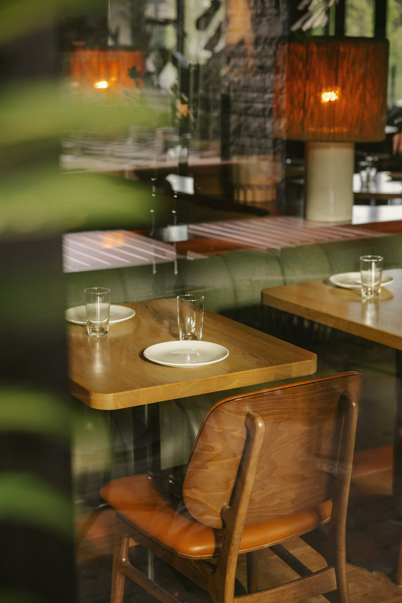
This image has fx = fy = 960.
Which lies at a shorter distance from the camera: the tan leather seat cushion or the glass of water seen at (98, 310)?
A. the glass of water B. the tan leather seat cushion
Answer: B. the tan leather seat cushion
Can I get the width of the glass of water seen at (98, 310)?
A. 0.1 ft B. 0.2 ft
Answer: B. 0.2 ft
i need the depth for the chair backrest seen at (281, 450)
A. 13.6 ft B. 6.6 ft C. 3.2 ft D. 1.5 ft
Answer: B. 6.6 ft
Hey, how wide's the table lamp seen at (331, 112)?
A. 0.5 ft B. 1.1 ft C. 2.2 ft
Answer: B. 1.1 ft
The table lamp seen at (331, 112) or the chair backrest seen at (281, 450) bigger?
A. the table lamp B. the chair backrest
Answer: A. the table lamp
size check: the glass of water seen at (98, 310) or the white ceramic plate seen at (186, 353), which wins?
A. the glass of water B. the white ceramic plate
Answer: B. the white ceramic plate
What's the depth to the wooden table top seen at (155, 382)?
A. 7.2 ft B. 4.7 ft
Answer: A. 7.2 ft
Figure out whether the table lamp seen at (331, 112) or the white ceramic plate seen at (186, 353) is nearer the camera.
A. the table lamp B. the white ceramic plate
Answer: B. the white ceramic plate
